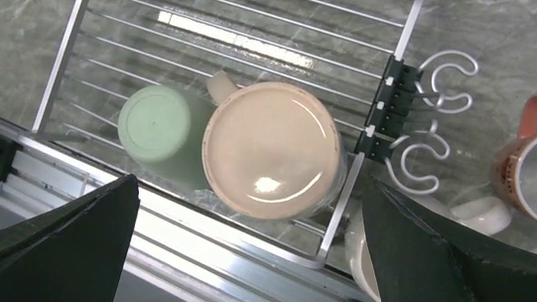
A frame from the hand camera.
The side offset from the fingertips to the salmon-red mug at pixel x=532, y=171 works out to 24.2 centimetres right.
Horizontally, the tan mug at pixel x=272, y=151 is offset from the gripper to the right.
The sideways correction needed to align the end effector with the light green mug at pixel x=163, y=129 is 6.0 centimetres left.
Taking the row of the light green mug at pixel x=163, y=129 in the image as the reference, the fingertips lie below it.
